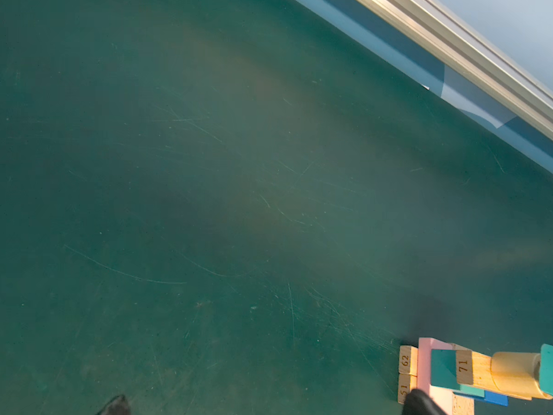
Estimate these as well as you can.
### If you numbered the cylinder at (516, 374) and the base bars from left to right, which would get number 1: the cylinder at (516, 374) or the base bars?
the base bars

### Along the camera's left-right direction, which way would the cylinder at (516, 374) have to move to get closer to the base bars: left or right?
left

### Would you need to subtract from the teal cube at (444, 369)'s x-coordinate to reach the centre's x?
yes

